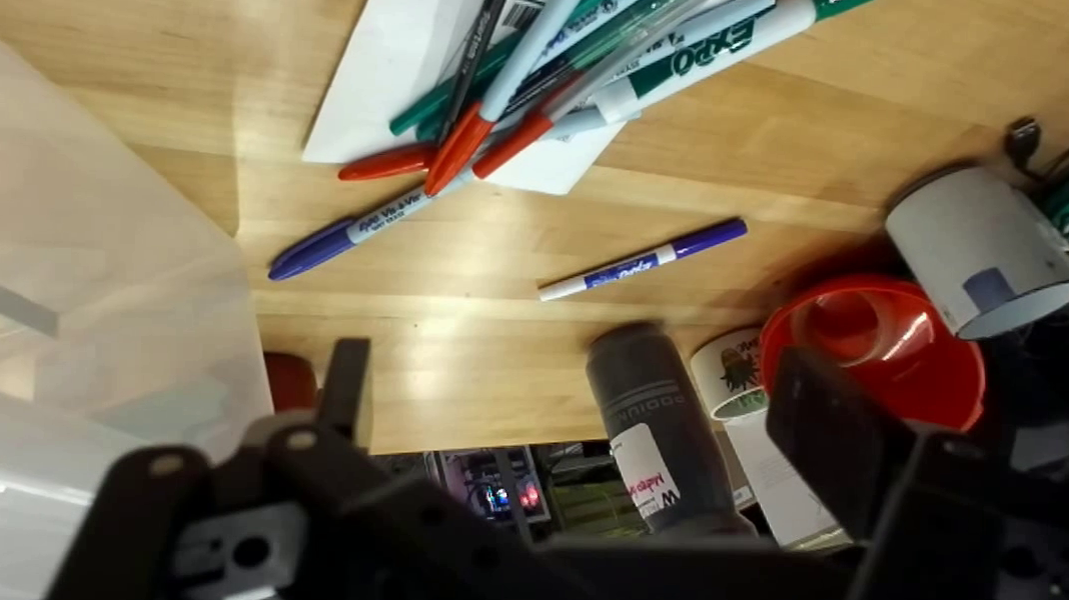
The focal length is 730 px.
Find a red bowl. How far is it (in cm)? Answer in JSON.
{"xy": [939, 367], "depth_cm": 55.3}
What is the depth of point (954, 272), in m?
0.46
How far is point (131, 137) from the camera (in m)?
0.30
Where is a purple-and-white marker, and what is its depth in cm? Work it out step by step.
Position in the image: (645, 260)
Opposite edges: (539, 298), (745, 224)
Size in the image = sqrt((745 - 539)^2 + (298 - 224)^2) = 219 px
Actual size: about 14.1 cm
Depth = focal length * actual size / size in the image = 730 * 14.1 / 219 = 47.0 cm
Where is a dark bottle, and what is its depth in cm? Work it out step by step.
Position in the image: (650, 418)
Opposite edges: (616, 462), (710, 422)
Size in the image = sqrt((710 - 616)^2 + (462 - 422)^2) = 102 px
Actual size: about 7.7 cm
Depth = focal length * actual size / size in the image = 730 * 7.7 / 102 = 55.1 cm
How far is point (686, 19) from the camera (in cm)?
31.0
